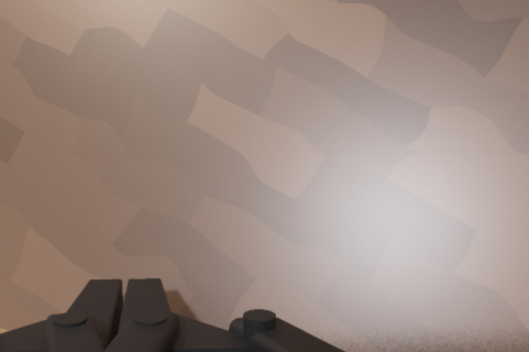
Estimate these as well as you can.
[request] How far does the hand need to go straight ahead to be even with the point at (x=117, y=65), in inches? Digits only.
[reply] 1.1
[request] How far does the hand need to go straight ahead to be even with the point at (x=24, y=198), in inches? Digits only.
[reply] 1.0
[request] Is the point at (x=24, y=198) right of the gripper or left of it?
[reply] left
